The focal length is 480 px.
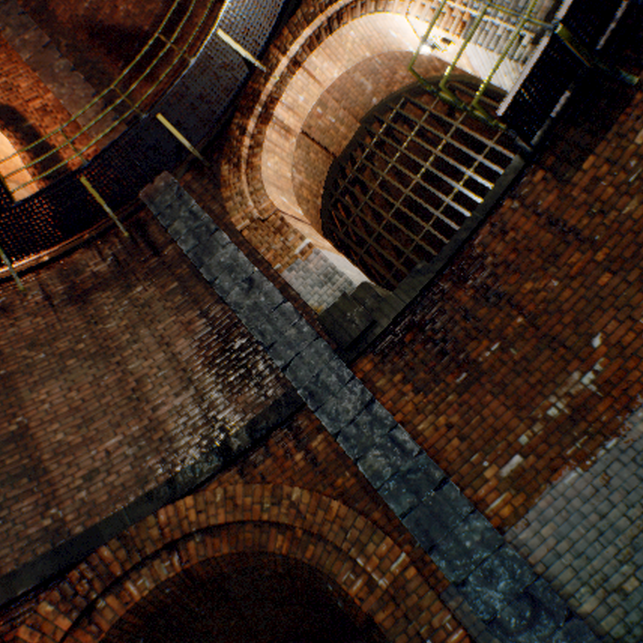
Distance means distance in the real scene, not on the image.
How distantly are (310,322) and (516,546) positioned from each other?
3545 mm

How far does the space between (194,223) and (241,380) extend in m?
2.92

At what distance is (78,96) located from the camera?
9599 mm

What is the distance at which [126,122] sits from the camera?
9.52 metres

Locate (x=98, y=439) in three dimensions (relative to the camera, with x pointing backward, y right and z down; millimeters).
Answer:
(-6187, -2869, 1521)

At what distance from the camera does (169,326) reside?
7.17 m

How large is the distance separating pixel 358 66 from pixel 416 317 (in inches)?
226

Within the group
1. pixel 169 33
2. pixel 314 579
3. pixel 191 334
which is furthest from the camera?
pixel 169 33

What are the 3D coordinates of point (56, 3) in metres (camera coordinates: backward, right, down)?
(-9.87, -5.39, -6.45)

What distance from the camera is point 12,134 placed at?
9.49 metres

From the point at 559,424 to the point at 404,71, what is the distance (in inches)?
293

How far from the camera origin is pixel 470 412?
5.34 meters

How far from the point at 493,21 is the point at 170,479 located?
22.1ft

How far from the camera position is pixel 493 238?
5.70 m

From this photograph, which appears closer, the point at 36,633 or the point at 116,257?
the point at 36,633

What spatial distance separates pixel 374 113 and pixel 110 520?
8.91 metres

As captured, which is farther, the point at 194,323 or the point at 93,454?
the point at 194,323

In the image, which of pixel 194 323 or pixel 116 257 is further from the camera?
pixel 116 257

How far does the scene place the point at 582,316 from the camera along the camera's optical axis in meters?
5.04

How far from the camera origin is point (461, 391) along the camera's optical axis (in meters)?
5.45

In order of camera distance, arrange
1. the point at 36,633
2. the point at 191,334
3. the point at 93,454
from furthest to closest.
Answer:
the point at 191,334 → the point at 93,454 → the point at 36,633

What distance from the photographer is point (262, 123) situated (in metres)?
8.21

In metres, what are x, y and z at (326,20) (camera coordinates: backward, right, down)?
(-7.61, 0.08, -4.73)
